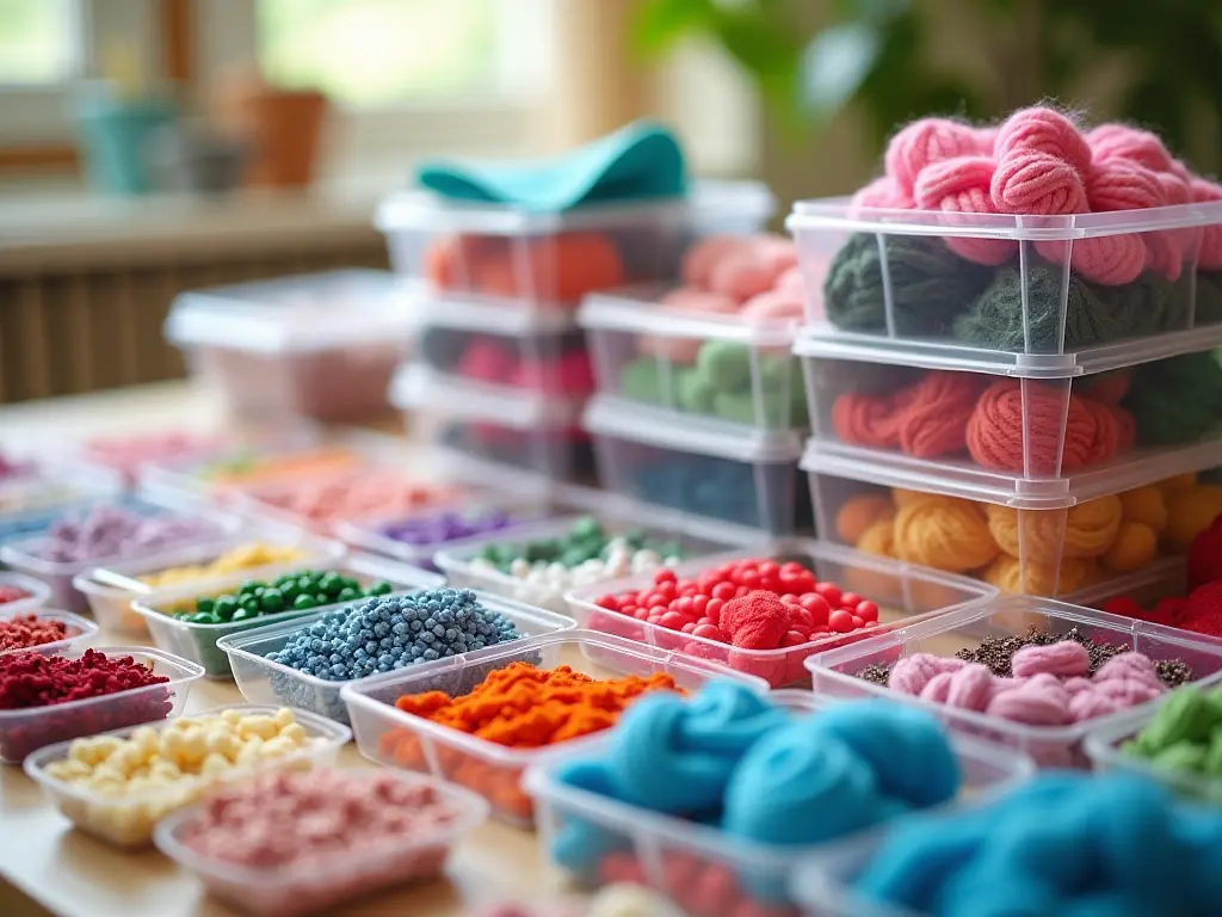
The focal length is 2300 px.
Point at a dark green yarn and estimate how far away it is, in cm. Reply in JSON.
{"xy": [1079, 312], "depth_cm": 103.8}
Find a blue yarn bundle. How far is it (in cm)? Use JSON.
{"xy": [760, 769], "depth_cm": 81.8}
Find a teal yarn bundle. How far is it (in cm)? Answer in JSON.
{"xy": [909, 283], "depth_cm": 107.3}
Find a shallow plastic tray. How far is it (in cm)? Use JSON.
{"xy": [828, 566], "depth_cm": 115.5}
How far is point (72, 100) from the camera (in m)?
2.049
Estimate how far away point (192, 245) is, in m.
1.967
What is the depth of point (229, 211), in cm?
199.9
